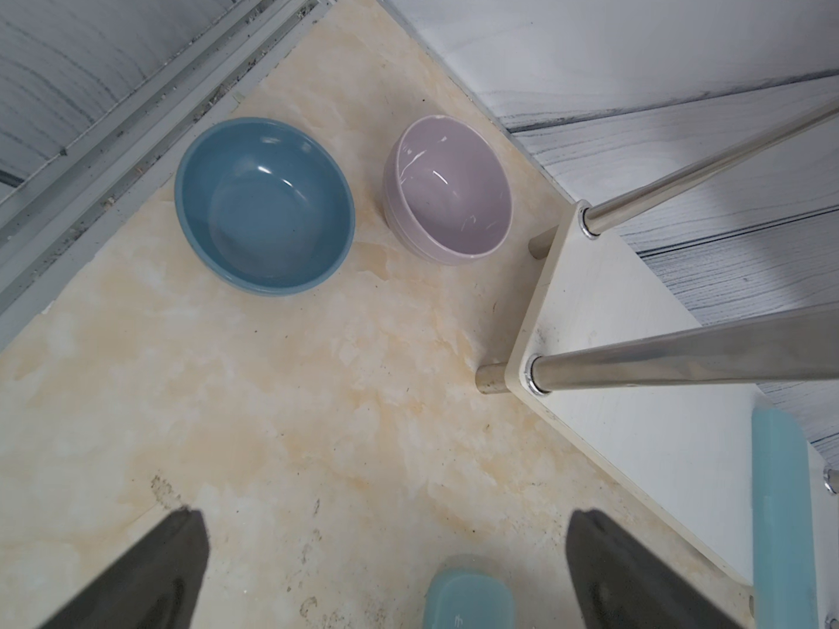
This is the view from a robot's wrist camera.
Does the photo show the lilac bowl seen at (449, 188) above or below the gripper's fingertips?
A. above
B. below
A.

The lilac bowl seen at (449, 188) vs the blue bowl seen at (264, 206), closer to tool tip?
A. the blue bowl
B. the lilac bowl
A.

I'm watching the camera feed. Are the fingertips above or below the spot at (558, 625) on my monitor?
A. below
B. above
B.

